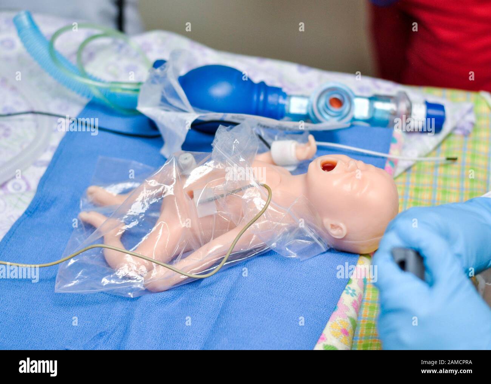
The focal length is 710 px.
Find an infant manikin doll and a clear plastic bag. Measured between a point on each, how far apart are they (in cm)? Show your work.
Infant manikin doll: pixel (219, 222), depth ≈ 79.2 cm
Clear plastic bag: pixel (185, 218), depth ≈ 78.5 cm
Offset across the image ≈ 3.8 cm
Depth offset = 79.2 - 78.5 = 0.7 cm
Total distance = √(offset across the image² + depth offset²) = √(3.8² + 0.7²) = 3.9 cm
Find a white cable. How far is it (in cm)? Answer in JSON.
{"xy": [385, 155], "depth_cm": 89.2}
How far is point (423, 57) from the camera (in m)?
1.041
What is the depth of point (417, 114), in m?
0.939
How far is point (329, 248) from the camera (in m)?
0.805
